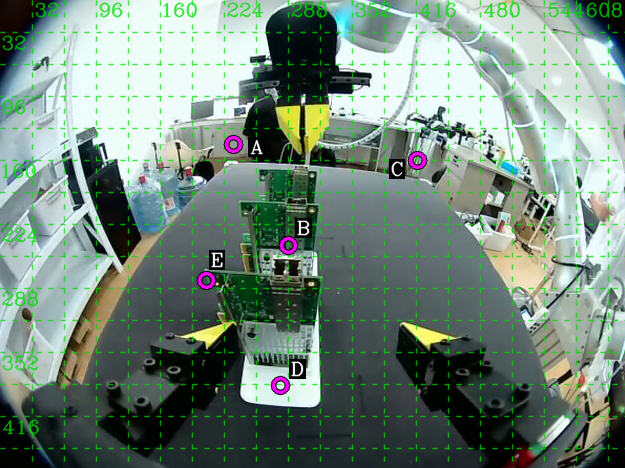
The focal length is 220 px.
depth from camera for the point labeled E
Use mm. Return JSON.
{"value_mm": 286}
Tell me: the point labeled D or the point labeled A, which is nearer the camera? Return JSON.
{"value": "point labeled D"}
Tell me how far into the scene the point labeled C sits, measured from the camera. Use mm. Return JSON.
{"value_mm": 2270}
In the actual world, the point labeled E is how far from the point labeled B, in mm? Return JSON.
{"value_mm": 173}
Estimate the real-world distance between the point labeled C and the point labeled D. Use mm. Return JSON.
{"value_mm": 2642}
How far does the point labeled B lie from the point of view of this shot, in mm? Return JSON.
{"value_mm": 189}
